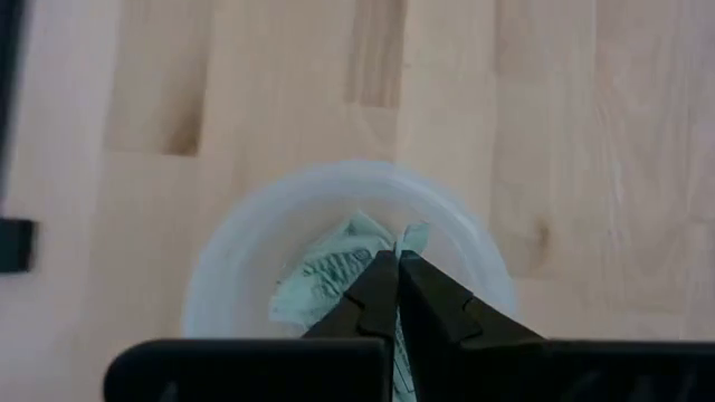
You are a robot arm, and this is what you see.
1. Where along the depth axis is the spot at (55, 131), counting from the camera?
Maybe 17.3 cm.
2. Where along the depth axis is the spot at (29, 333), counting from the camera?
Maybe 16.6 cm.
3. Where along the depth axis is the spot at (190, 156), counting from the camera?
Maybe 17.2 cm.
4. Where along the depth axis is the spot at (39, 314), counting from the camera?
Maybe 16.7 cm.
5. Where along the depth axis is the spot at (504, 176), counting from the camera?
Maybe 17.0 cm.
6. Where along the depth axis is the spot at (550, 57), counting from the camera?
Maybe 17.4 cm.
